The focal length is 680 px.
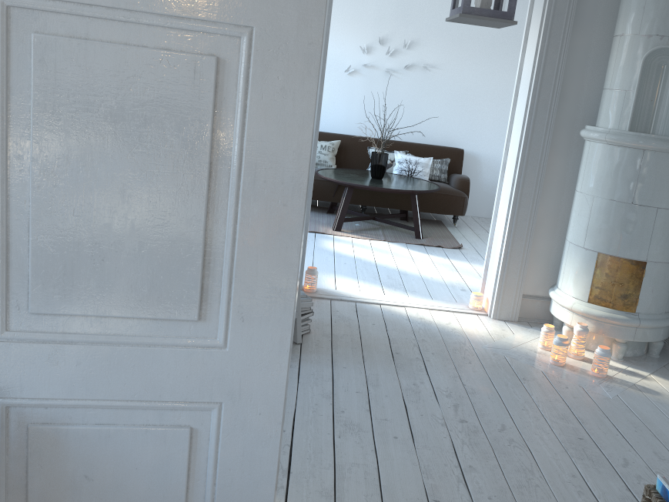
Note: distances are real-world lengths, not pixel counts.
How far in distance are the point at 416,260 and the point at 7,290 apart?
16.0 ft

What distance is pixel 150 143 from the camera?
3.99ft

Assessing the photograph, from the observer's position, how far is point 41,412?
4.32 ft

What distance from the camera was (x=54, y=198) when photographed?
47.7 inches

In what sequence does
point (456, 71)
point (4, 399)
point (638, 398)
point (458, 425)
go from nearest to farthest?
point (4, 399)
point (458, 425)
point (638, 398)
point (456, 71)

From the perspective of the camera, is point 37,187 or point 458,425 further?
point 458,425

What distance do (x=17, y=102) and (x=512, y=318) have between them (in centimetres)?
390

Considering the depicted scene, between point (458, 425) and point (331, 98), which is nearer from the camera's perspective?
point (458, 425)

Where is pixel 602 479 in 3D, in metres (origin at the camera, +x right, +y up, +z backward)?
(1.08, -0.92, -2.72)

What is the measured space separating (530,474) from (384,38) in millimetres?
6290

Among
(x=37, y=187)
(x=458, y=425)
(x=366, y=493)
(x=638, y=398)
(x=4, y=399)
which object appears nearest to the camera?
(x=37, y=187)

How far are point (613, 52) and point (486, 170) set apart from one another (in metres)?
4.42

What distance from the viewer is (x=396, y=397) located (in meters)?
3.24

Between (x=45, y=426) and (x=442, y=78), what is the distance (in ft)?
24.4

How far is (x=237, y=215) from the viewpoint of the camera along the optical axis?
4.19ft

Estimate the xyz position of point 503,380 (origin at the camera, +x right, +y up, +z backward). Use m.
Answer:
(0.89, -0.68, -3.58)

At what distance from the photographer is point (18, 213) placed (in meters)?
1.22

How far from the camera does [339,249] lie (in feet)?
19.8

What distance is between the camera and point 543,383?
3611 mm

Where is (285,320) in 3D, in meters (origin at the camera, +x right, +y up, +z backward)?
(-0.09, -0.14, -1.34)

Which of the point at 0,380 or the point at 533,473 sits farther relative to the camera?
the point at 533,473

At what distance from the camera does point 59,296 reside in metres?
1.26

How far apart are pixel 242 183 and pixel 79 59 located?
0.34m
